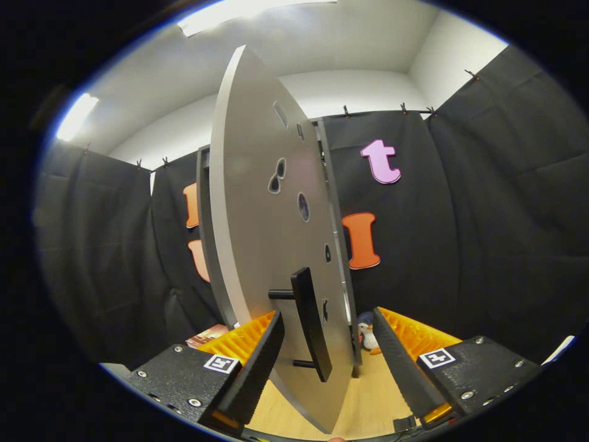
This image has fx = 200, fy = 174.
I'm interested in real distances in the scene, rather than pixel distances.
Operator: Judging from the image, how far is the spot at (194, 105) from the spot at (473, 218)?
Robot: The distance of the spot at (194, 105) from the spot at (473, 218) is about 232.6 centimetres.
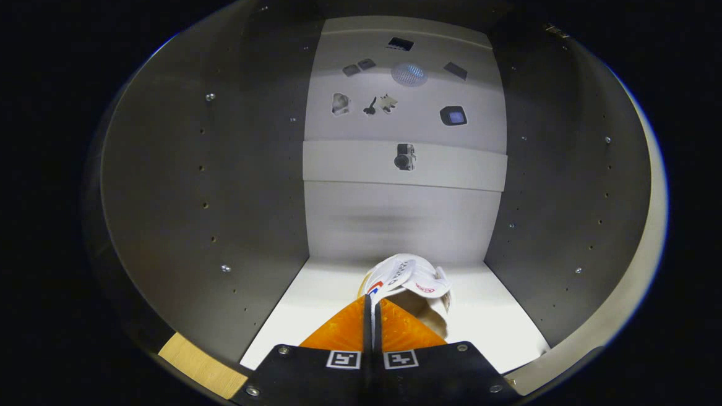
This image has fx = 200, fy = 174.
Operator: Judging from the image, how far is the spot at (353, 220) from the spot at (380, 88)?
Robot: The distance of the spot at (353, 220) from the spot at (380, 88) is about 25.6 centimetres.
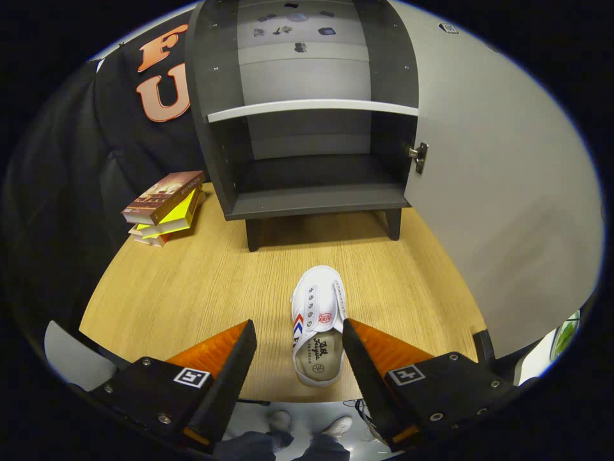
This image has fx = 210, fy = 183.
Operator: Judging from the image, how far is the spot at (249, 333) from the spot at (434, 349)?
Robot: The distance of the spot at (249, 333) from the spot at (434, 349) is about 28.5 centimetres.
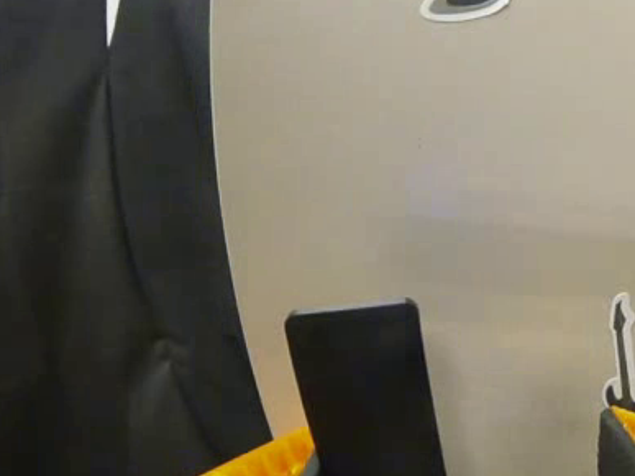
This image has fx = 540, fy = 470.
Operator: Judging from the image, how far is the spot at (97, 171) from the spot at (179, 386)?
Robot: The distance of the spot at (97, 171) from the spot at (179, 386) is about 49.0 centimetres.
